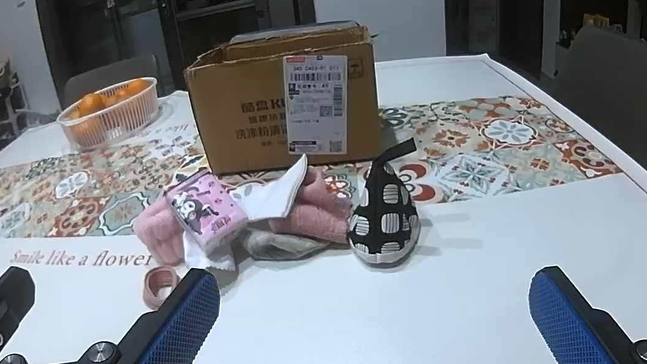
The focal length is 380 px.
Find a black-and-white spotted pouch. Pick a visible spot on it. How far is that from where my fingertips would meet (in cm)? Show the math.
Where the fingertips would meet: pixel (376, 263), depth ≈ 12.9 cm
Black-and-white spotted pouch: pixel (385, 222), depth ≈ 30.8 cm
Forward = object depth - fingertip depth = 30.8 - 12.9 = 17.9 cm
Right of the fingertips ≈ 0.9 cm
Down from the fingertips ≈ 1.5 cm
Straight-line distance = √(forward² + right² + down²) = √(17.9² + 0.9² + 1.5²) = 18.0 cm
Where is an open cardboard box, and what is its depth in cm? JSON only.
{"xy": [285, 111], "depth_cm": 43.8}
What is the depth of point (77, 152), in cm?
61.4
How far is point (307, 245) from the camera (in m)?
0.33
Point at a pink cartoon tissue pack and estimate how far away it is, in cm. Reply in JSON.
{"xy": [205, 213], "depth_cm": 31.1}
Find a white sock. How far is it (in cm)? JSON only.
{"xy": [279, 194], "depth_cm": 34.6}
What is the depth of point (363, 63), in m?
0.42
